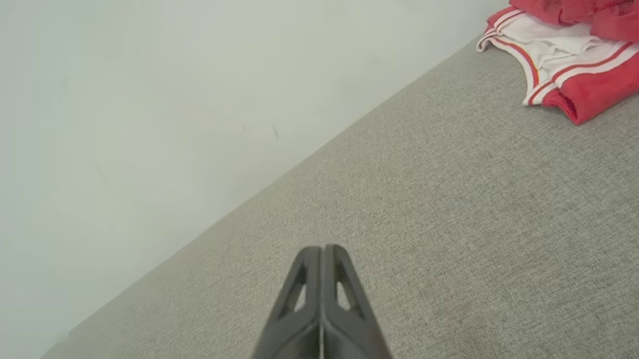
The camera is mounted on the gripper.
Q: Does pixel [86, 354] lie farther from the camera than pixel [418, 189]?
A: Yep.
Q: Does pixel [571, 262] lie farther from the camera than pixel [88, 119]?
A: Nope.
Q: Does pixel [226, 356] lie farther from the camera than pixel [165, 78]?
A: Nope.
Q: What depth does the camera see pixel [433, 196] at? A rough figure will do.
A: About 10 inches.
Q: Pixel [165, 78] to pixel [418, 189], how far? A rough figure will do.
A: About 19 inches.
